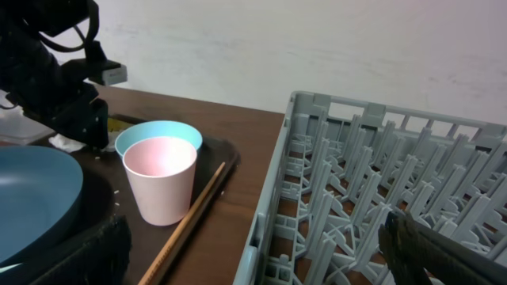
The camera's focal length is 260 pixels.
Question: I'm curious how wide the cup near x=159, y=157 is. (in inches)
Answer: 2.4 inches

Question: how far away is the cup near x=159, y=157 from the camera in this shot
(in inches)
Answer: 11.9 inches

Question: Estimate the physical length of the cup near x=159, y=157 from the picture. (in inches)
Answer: 3.9 inches

